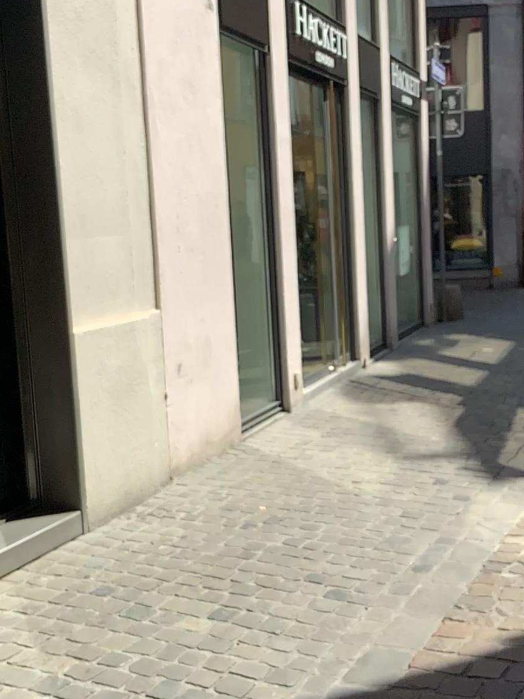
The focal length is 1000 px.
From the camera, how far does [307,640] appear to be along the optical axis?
3114mm

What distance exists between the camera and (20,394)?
4.15 meters

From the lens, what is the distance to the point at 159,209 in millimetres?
4806

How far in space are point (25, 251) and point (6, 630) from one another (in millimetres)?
1514

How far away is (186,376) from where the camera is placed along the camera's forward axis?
4.95 meters

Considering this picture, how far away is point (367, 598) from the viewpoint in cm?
338

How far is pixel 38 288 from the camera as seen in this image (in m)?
4.06

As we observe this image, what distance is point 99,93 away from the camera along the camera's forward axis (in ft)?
14.6

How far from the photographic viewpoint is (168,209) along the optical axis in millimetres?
4867

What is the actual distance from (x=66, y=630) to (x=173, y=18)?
122 inches

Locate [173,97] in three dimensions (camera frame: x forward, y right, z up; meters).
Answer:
(4.99, -0.44, 1.26)

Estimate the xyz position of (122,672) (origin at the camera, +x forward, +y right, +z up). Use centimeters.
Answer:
(297, -41, -95)

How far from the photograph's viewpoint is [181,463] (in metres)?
4.94

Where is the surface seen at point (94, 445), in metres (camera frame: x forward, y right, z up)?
(4.38, -0.73, -0.42)
